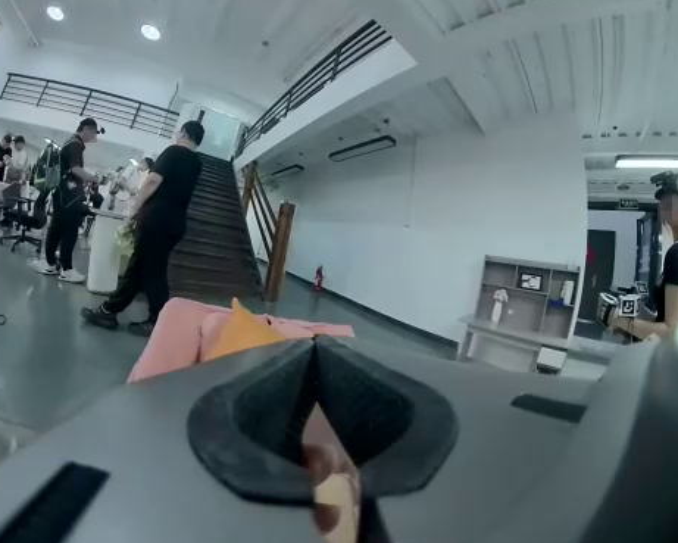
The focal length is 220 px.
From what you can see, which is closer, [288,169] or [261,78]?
[288,169]

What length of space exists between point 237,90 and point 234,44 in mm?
1370

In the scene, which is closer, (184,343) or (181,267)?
(184,343)

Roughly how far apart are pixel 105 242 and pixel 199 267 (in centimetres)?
120.4

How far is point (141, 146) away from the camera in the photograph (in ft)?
12.228

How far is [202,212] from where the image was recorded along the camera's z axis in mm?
3245

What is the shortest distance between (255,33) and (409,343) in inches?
280.77

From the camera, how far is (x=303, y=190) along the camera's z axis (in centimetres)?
476.4

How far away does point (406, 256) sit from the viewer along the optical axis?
112.17 inches

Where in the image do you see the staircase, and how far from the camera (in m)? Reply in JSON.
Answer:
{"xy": [212, 245], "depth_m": 2.869}

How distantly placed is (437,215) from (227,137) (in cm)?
685.2

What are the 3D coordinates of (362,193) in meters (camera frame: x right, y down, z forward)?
(0.404, -1.256, 3.459)

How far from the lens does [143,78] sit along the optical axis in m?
3.155

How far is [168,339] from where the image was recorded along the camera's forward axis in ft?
1.678

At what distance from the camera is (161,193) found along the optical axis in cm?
107.3

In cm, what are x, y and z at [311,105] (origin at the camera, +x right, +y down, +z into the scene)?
(-32.3, -219.7, 240.8)

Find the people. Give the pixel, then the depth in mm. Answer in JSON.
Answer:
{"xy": [166, 230], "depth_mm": 1120}

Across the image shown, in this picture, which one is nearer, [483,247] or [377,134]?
[483,247]

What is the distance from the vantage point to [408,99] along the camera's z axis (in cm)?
199.2
